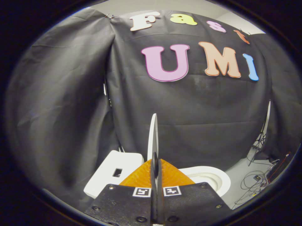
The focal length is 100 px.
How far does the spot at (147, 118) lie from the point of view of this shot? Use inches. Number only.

24.7

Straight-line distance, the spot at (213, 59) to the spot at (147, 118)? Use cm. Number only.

65.0

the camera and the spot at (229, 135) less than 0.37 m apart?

no

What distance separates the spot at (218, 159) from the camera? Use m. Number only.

0.652

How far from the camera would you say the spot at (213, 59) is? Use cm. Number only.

49.0

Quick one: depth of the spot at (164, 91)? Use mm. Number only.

583

